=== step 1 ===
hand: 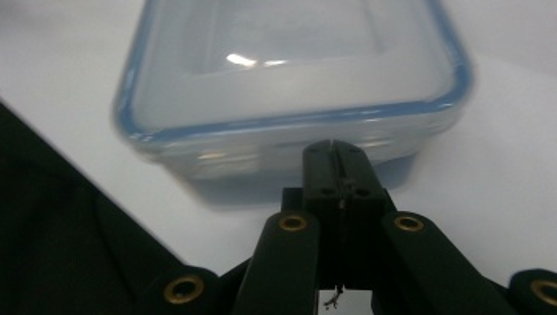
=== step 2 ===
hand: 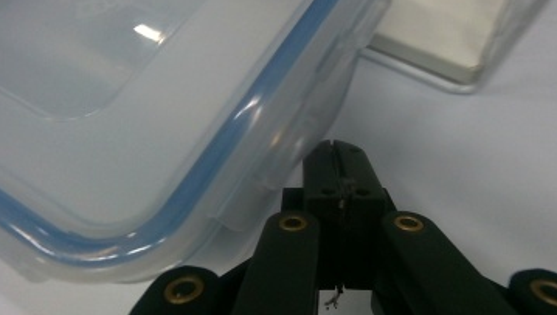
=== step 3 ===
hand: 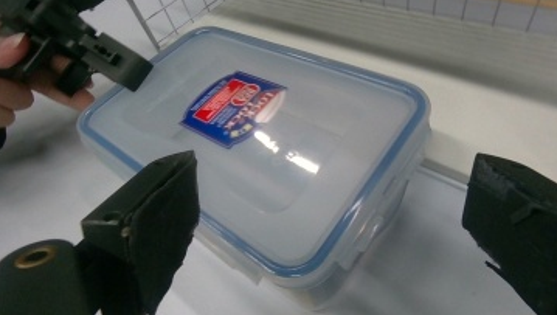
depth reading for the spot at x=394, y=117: 166 mm.
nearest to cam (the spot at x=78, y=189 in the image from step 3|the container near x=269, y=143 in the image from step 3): The container near x=269, y=143 in the image from step 3.
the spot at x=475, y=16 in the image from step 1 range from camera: 218 mm.
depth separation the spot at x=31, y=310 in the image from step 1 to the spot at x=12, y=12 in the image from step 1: 135 mm.
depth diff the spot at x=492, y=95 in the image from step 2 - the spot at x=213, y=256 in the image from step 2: 24 mm.
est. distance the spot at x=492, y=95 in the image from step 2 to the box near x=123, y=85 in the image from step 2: 162 mm.
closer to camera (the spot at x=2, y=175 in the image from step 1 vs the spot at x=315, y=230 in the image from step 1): The spot at x=315, y=230 in the image from step 1.
